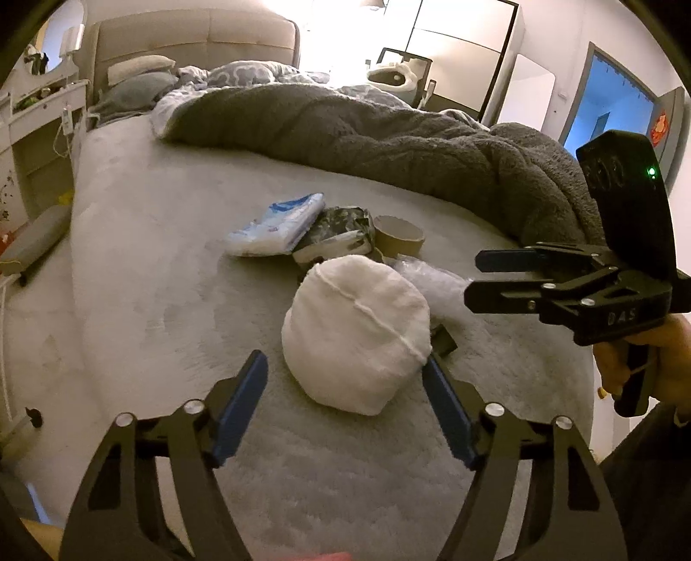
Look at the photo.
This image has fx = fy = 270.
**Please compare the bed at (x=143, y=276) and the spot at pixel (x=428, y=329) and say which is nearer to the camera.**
It looks like the spot at pixel (x=428, y=329) is nearer.

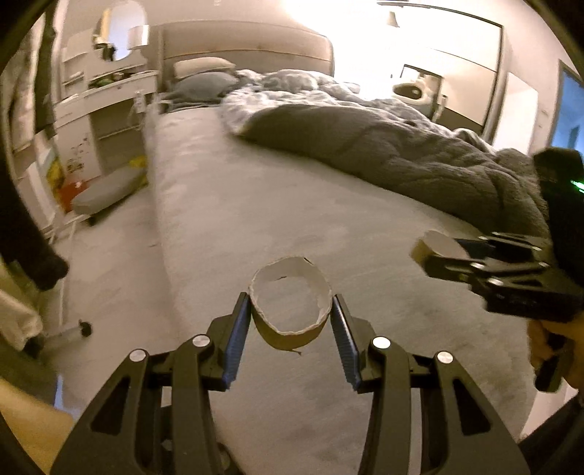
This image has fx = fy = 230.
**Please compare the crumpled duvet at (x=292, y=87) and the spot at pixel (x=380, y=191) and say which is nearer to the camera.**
It looks like the spot at pixel (x=380, y=191) is nearer.

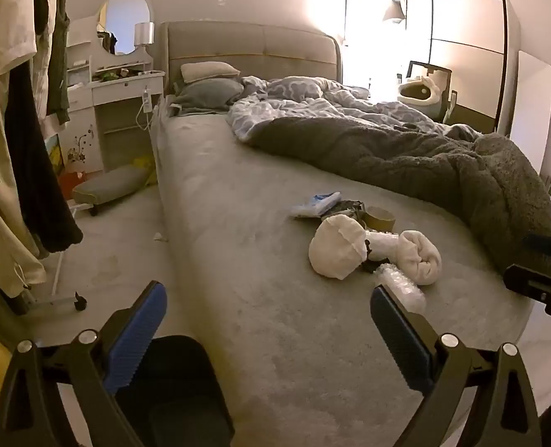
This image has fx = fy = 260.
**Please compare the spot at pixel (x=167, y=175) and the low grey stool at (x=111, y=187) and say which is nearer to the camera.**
It looks like the spot at pixel (x=167, y=175) is nearer.

